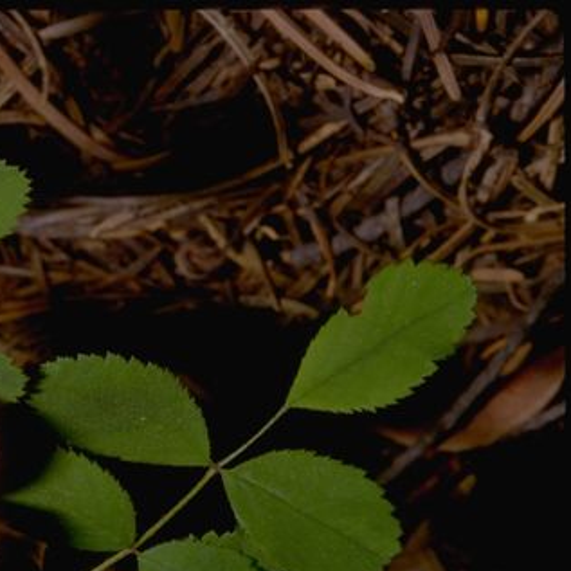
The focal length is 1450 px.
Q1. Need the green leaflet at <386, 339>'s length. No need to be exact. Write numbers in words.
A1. two centimetres

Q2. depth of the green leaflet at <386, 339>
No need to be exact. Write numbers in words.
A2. fifteen centimetres

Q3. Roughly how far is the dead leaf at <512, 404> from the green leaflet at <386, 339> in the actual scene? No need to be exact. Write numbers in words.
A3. five centimetres

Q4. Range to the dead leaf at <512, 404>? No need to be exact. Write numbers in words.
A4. twenty centimetres

